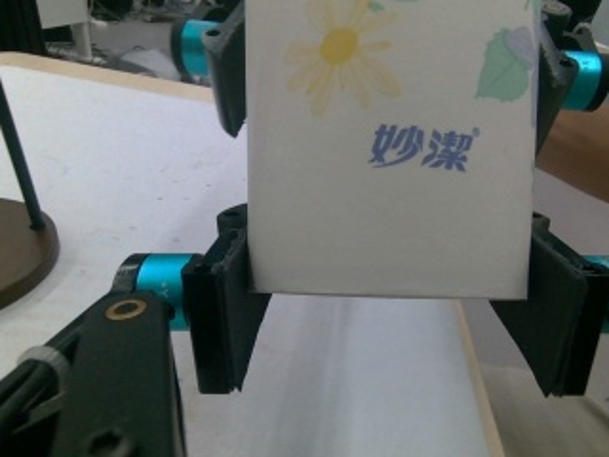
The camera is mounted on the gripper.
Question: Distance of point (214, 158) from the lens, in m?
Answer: 0.405 m

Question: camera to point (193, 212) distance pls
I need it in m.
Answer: 0.327 m

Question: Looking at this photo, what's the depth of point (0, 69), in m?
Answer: 0.517 m

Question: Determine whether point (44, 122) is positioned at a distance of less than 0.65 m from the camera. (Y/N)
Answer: Y

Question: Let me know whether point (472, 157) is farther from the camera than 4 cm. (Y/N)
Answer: Y

